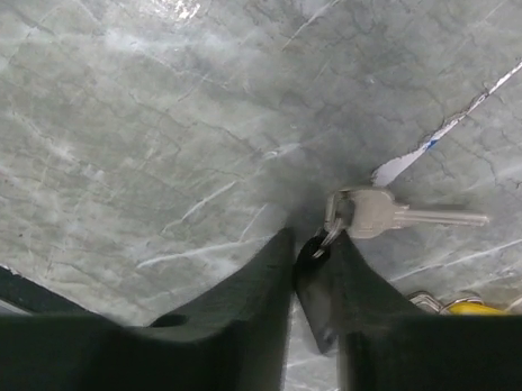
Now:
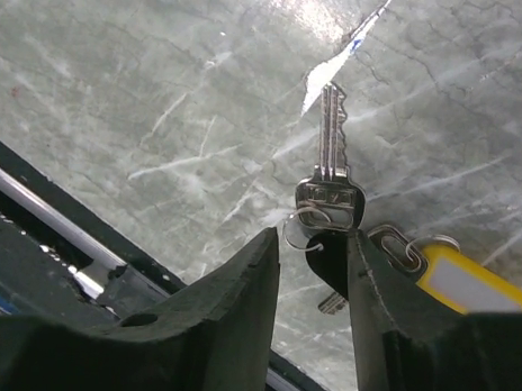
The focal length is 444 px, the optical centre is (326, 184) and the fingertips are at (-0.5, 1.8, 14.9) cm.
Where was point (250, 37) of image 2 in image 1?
[324, 131]
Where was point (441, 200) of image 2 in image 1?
[478, 268]
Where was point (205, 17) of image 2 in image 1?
[275, 109]
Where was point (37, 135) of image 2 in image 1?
[4, 224]
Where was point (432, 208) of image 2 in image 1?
[469, 275]
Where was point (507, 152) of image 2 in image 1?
out of view
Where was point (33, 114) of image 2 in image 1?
[2, 200]
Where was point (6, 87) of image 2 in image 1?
out of view
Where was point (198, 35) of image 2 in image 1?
[264, 125]
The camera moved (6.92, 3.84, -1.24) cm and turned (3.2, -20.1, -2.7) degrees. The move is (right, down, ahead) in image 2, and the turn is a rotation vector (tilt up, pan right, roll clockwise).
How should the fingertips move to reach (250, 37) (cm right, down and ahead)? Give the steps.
Match in image 1: (324, 131)
Lens distortion: small
Without the rotation = (324, 131) rotated by (-3.2, 20.1, 2.7) degrees = (488, 158)
Parallax in x = 488 − 250 = 238 px
Pixels from centre = 488 − 326 = 162 px
Depth = (focal length × move right − pixels from centre × move ahead) ÷ parallax = (444 × 6.92 − 162 × (-1.24)) ÷ 238 = (3072.48 − (-200.88)) ÷ 238 = 3273.36 ÷ 238 = 13.8 cm
Right of the camera = (x − centre x) × depth ÷ focal length = (250 − 326) × 13.8 ÷ 444 = -2.4 cm
Down from the camera = (y − centre y) × depth ÷ focal length = (37 − 184) × 13.8 ÷ 444 = -4.6 cm
From the fingertips = (right, down, depth) − fingertips = (-2.4, -4.6, 13.8) − (-0.5, 1.8, 14.9) = (-1.9, -6.4, -1.1) cm
Between the fingers? no
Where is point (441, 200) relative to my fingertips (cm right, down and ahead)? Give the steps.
Match in image 1: (478, 268)
Lens distortion: small
Without the rotation = (478, 268) rotated by (-3.2, 20.1, 2.7) degrees = (683, 329)
Parallax in x = 683 − 441 = 242 px
Pixels from centre = 683 − 326 = 357 px
Depth = (focal length × move right − pixels from centre × move ahead) ÷ parallax = (444 × 6.92 − 357 × (-1.24)) ÷ 242 = (3072.48 − (-442.68)) ÷ 242 = 3515.16 ÷ 242 = 14.5 cm
Right of the camera = (x − centre x) × depth ÷ focal length = (441 − 326) × 14.5 ÷ 444 = 3.8 cm
Down from the camera = (y − centre y) × depth ÷ focal length = (200 − 184) × 14.5 ÷ 444 = 0.5 cm
From the fingertips = (right, down, depth) − fingertips = (3.8, 0.5, 14.5) − (-0.5, 1.8, 14.9) = (4.3, -1.3, -0.4) cm
Between the fingers? maybe
